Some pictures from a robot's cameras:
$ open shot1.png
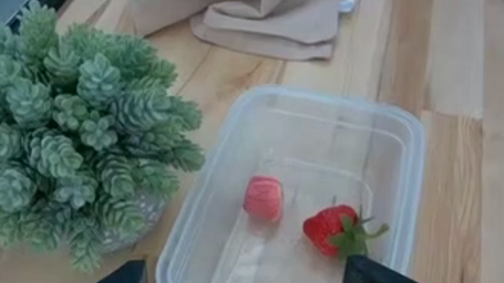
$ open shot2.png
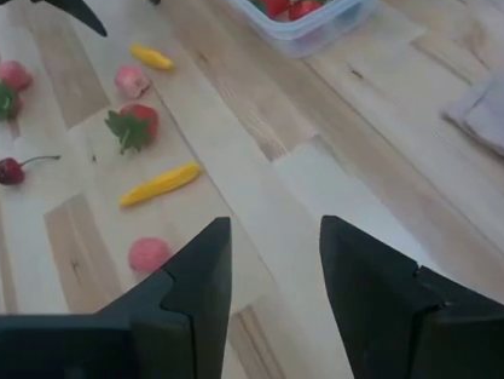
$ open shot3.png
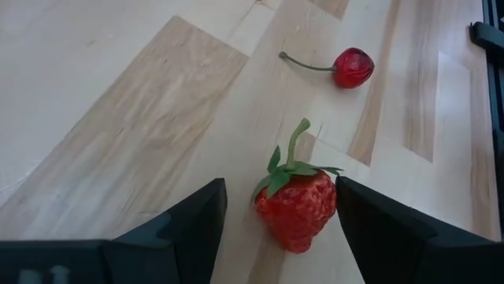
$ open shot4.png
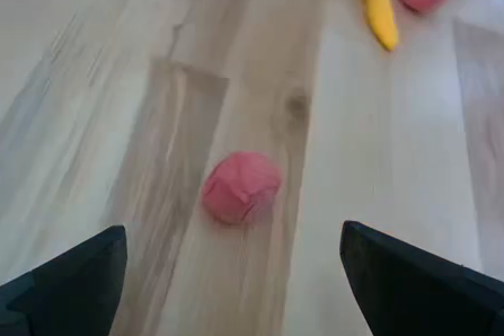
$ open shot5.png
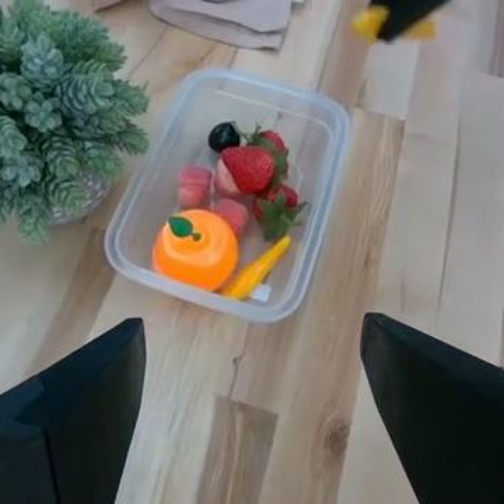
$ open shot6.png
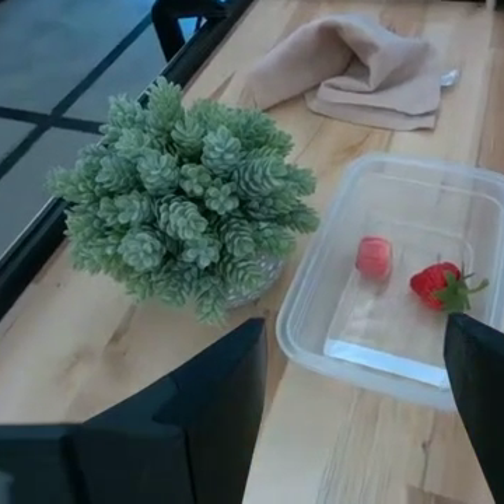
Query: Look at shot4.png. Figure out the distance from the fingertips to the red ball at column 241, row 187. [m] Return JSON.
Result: {"value_m": 0.029}
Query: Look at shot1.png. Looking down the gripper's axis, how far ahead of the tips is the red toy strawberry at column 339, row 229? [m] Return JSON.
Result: {"value_m": 0.174}
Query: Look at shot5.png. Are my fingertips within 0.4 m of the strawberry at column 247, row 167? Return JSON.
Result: {"value": true}
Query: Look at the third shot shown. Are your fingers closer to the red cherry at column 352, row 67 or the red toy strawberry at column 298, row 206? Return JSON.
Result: {"value": "red toy strawberry"}
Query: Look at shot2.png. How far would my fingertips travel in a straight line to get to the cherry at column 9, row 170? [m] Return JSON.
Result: {"value_m": 0.306}
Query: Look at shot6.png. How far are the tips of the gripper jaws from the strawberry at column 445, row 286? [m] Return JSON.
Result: {"value_m": 0.201}
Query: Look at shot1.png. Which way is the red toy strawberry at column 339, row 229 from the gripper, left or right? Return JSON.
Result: {"value": "right"}
